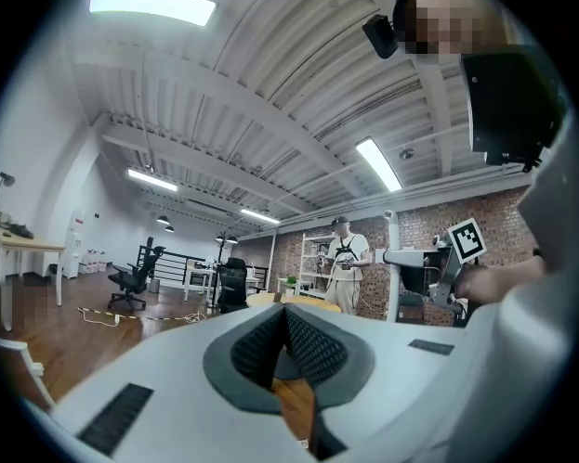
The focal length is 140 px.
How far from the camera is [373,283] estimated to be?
2970 mm

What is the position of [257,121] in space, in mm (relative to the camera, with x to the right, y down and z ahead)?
(-418, -1485, 1565)

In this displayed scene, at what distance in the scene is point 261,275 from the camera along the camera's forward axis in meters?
6.325

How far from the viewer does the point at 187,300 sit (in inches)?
115.55

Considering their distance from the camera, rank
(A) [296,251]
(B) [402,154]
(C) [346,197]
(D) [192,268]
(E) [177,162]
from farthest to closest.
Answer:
(A) [296,251]
(C) [346,197]
(D) [192,268]
(E) [177,162]
(B) [402,154]

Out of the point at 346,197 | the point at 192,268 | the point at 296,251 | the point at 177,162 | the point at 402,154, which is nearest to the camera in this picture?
the point at 402,154

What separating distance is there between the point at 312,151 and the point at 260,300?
7.378 feet

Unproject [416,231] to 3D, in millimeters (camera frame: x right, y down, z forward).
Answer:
(2866, 3, 2539)

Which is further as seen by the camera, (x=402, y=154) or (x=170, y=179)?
(x=170, y=179)

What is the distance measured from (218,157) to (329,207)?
3.071 metres

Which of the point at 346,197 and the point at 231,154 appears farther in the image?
the point at 346,197

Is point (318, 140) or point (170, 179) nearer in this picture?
point (318, 140)

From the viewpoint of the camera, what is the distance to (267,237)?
6896mm

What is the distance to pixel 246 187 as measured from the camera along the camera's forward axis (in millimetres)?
3257

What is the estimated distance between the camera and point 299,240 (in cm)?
523.3

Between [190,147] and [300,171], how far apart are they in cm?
254.0

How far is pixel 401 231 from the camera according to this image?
2.813m

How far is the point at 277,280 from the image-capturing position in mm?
5564

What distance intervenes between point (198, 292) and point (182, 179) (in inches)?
144.80

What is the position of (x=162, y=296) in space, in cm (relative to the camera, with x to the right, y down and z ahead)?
(-319.7, 165.2, 260.6)

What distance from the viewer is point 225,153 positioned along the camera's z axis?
262.6 centimetres

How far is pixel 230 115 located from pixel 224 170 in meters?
1.325

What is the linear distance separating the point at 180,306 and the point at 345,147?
4712 millimetres
